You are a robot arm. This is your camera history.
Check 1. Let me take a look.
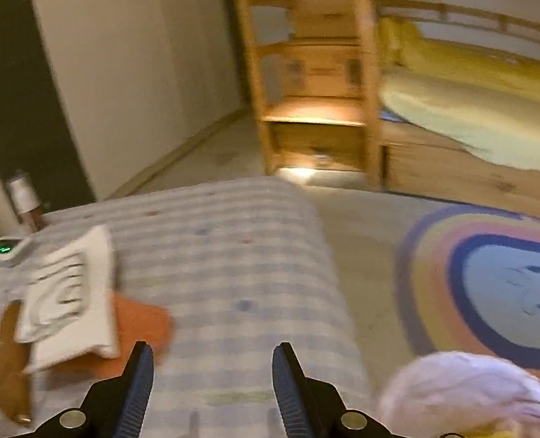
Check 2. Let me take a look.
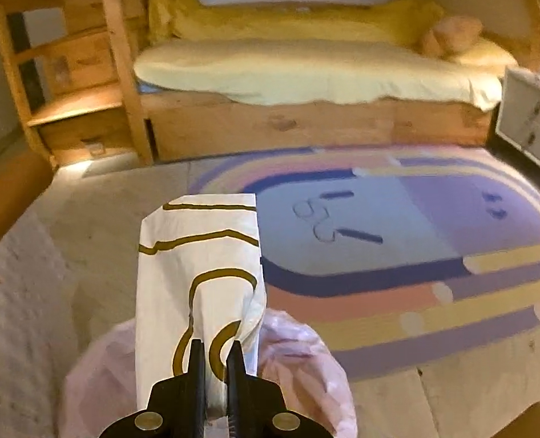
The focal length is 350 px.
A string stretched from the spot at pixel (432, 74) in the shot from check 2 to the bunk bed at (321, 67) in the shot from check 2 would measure 48.5 cm.
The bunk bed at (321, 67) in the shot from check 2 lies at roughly 116.3 cm from the camera.
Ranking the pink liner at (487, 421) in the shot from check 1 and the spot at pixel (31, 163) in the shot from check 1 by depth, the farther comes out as the spot at pixel (31, 163) in the shot from check 1.
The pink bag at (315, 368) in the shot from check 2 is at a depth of 31.9 cm.
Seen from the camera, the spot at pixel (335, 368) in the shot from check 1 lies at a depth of 23.7 cm.
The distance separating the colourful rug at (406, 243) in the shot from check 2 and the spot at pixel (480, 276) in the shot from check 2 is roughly 22.5 cm.
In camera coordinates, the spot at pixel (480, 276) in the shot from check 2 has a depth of 79.3 cm.
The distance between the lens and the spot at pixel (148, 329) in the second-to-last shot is 24.2 cm.
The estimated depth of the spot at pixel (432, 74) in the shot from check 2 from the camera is 124.1 cm.
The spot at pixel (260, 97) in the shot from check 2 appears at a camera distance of 117.7 cm.
